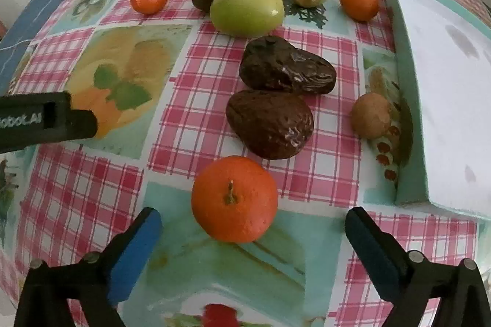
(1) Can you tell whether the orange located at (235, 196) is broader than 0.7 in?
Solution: yes
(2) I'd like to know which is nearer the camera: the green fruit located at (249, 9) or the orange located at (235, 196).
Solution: That's the orange.
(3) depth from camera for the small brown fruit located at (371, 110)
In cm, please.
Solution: I'd say 10.7 cm.
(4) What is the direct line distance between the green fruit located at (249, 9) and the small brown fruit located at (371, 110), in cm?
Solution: It comes to 9.4 cm.
